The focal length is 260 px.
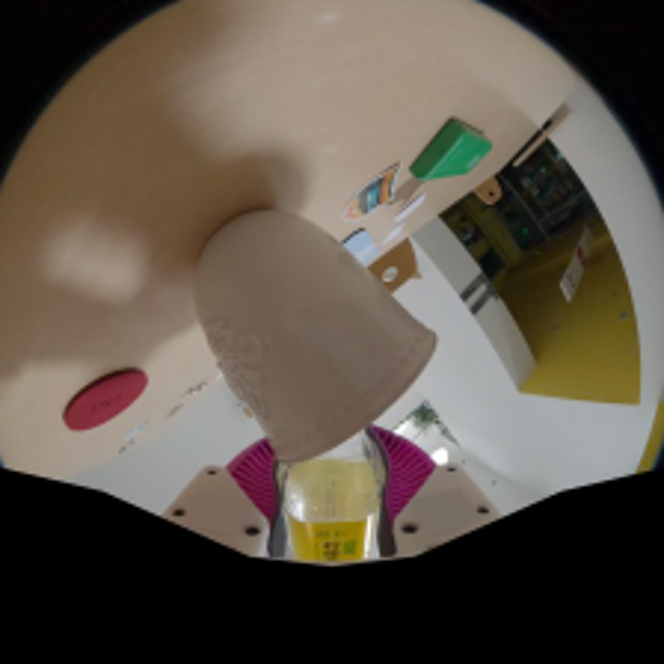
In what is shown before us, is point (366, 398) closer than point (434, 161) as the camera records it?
Yes

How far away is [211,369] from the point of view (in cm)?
36.9

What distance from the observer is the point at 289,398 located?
8.9 cm

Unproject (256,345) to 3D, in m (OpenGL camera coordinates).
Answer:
(-0.028, -0.005, -0.094)

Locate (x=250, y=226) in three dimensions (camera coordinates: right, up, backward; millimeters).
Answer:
(-36, 46, -105)

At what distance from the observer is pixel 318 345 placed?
88mm

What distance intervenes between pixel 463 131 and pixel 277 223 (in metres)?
0.187

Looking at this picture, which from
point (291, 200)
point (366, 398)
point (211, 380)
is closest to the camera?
point (366, 398)

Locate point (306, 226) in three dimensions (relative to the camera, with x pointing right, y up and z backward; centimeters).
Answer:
(-1.2, 4.8, -11.2)

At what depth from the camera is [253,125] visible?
71 millimetres

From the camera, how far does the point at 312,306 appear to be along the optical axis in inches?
3.62

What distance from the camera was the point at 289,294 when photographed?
9.3 cm

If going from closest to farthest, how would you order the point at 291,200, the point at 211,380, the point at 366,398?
the point at 366,398
the point at 291,200
the point at 211,380

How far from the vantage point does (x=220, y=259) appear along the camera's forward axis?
0.102 m

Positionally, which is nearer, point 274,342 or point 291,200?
point 274,342

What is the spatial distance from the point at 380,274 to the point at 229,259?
1.066m

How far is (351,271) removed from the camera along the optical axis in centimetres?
10.4

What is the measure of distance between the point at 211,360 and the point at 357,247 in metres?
0.251

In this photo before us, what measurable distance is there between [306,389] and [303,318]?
25mm

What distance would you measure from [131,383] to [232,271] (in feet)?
0.489

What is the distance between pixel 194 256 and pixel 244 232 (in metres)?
0.040

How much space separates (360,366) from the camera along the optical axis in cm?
8.7

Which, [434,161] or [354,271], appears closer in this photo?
[354,271]
